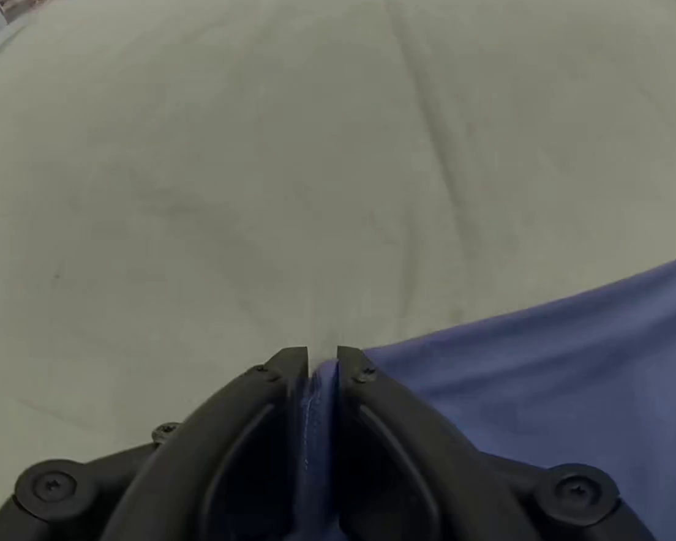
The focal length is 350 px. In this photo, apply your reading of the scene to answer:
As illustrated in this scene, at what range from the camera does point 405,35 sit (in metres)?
0.235

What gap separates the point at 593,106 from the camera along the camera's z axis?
0.637 feet

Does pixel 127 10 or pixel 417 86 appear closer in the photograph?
pixel 417 86

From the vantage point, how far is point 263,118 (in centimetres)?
20.6

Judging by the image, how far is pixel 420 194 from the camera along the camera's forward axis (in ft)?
0.575

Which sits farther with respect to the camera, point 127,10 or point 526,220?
point 127,10

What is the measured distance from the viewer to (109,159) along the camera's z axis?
20.5 cm

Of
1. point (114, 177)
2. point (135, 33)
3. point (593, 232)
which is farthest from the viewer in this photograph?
point (135, 33)

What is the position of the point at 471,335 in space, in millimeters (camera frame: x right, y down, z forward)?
(55, 29, 138)

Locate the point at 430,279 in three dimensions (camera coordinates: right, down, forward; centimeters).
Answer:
(4.3, 0.5, 15.8)

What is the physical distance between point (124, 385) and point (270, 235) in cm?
10.7

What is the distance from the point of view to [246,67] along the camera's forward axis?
231mm

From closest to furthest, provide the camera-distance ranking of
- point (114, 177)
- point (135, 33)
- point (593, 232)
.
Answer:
point (593, 232) → point (114, 177) → point (135, 33)

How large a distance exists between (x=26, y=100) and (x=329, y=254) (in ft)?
1.368

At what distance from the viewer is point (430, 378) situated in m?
0.135

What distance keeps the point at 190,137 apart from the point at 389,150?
131 mm

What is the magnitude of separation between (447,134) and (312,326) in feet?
0.441

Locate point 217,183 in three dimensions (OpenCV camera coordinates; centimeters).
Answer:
(-7.0, -4.9, 18.8)

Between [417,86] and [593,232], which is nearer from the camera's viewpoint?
[593,232]

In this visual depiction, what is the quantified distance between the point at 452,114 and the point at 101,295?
9.28 inches

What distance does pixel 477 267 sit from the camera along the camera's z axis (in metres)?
0.158

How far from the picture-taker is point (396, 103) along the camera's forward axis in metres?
0.202

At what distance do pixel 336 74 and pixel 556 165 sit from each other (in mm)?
161
